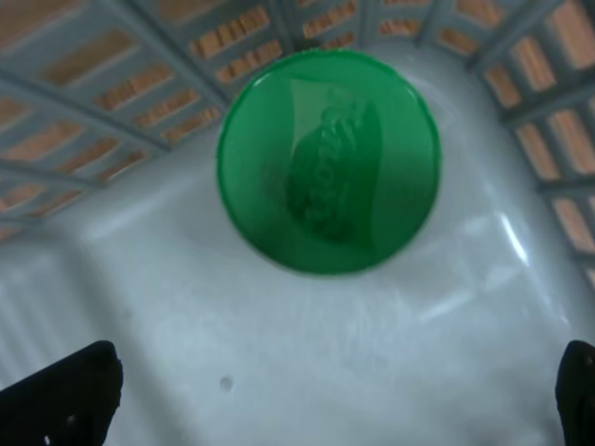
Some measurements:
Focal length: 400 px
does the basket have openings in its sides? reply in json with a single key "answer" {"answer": "yes"}
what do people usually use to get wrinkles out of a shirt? an iron
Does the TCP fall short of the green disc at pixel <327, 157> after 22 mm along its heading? Yep
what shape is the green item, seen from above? round, like a circle
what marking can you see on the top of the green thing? it has raised lettering that looks like it says knorr.
